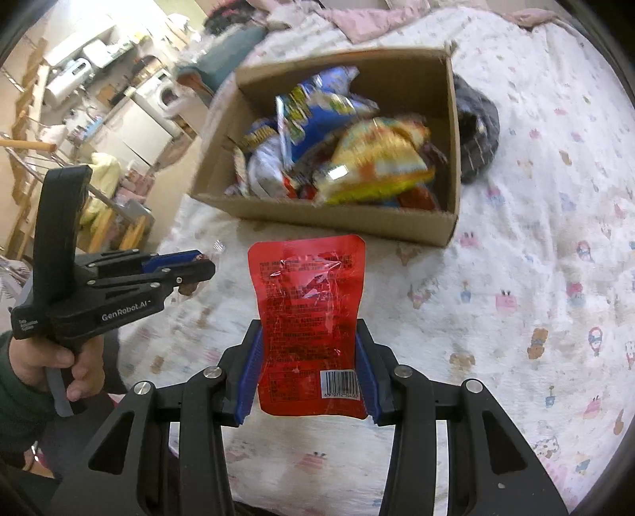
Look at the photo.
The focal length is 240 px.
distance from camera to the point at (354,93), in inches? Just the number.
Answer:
9.7
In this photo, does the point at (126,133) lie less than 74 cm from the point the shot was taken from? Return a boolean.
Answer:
False
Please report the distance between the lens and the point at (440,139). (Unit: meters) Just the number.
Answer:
0.232
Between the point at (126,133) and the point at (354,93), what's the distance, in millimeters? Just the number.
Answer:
2598
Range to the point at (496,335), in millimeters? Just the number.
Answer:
150
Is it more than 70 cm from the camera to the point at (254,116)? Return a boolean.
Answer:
False
